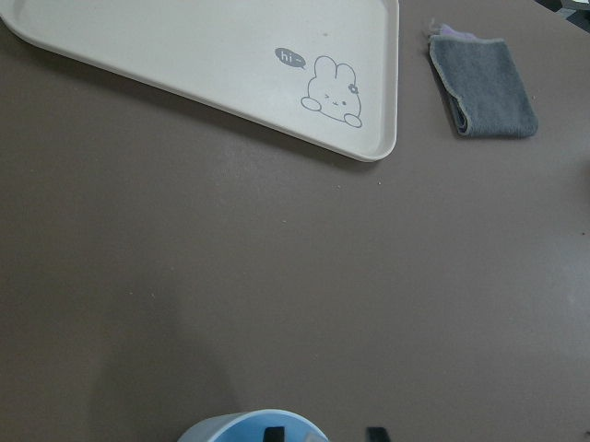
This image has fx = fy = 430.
1. I want to know how far point 89,250 is from the camera.
1) 0.396 m
2) 0.254 m
2)
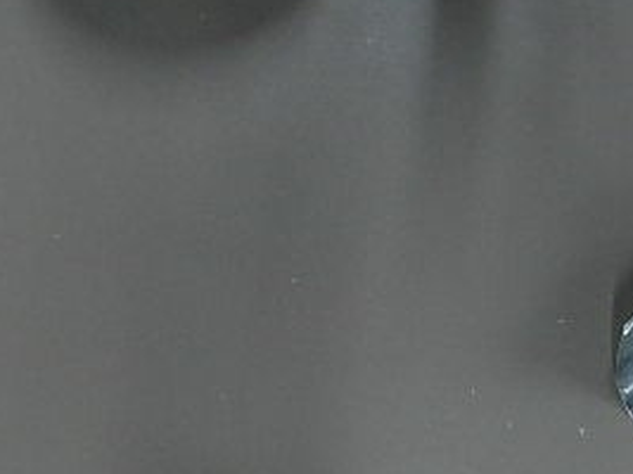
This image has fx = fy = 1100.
2. I want to know how far point 269,423 is from the camera.
1) 0.156 m
2) 0.259 m
3) 0.431 m
3)
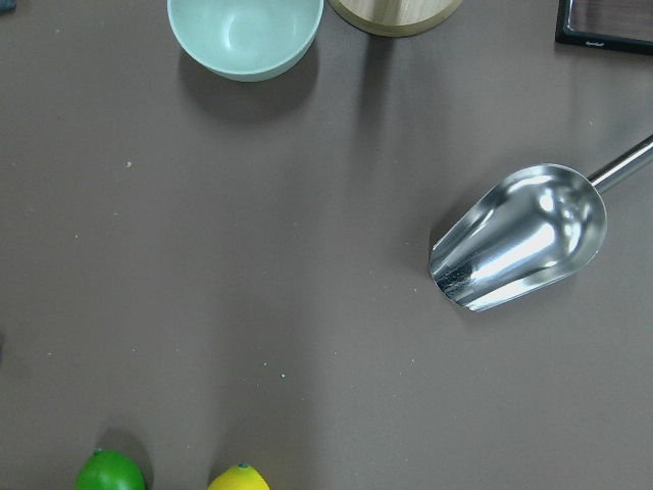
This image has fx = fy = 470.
3. I want to know how far point 266,204 is from the camera.
1) 0.445 m
2) 0.633 m
3) 0.902 m
4) 0.313 m
1)
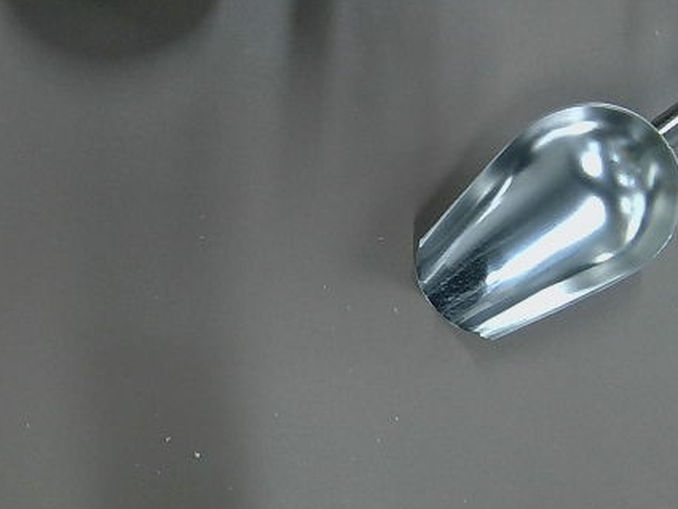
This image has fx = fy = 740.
4. I want to know how far point 86,77 is from the camera.
1) 0.434 m
2) 0.915 m
1)
